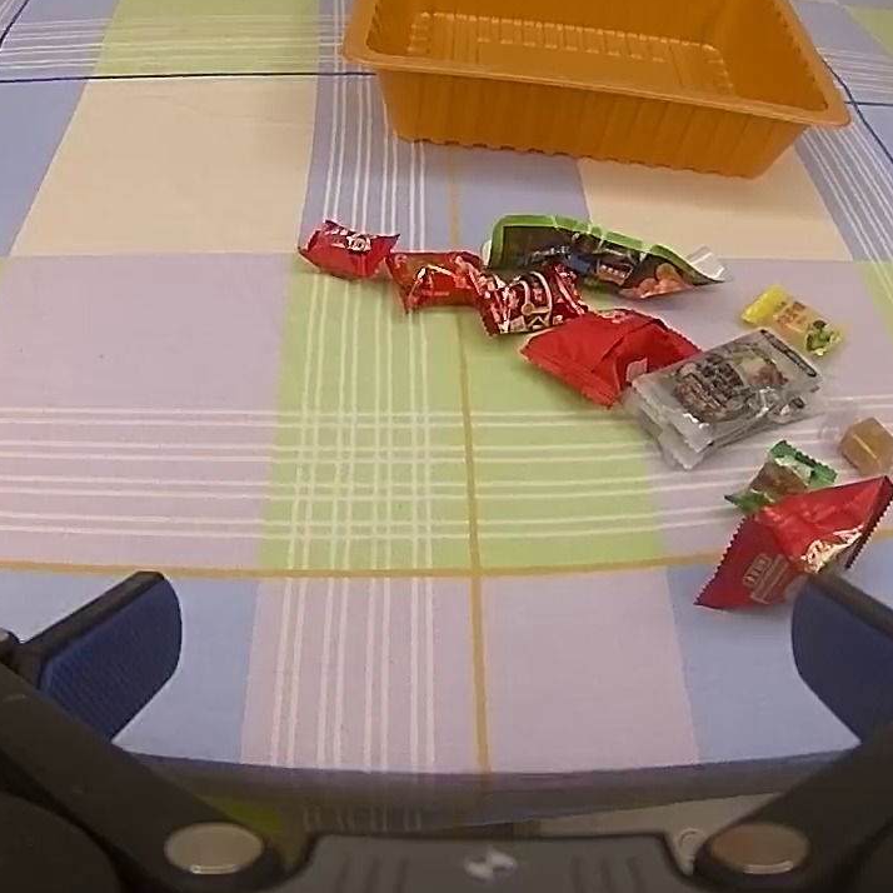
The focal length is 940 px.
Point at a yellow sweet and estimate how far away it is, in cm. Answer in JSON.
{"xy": [791, 320], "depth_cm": 42.6}
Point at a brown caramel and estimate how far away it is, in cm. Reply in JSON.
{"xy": [869, 444], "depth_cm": 37.4}
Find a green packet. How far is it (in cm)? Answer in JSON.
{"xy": [594, 252], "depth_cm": 42.5}
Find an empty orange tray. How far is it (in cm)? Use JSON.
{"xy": [763, 1], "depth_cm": 57.6}
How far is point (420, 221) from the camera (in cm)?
46.8
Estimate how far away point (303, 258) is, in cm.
43.8
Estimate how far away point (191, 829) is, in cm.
6.2
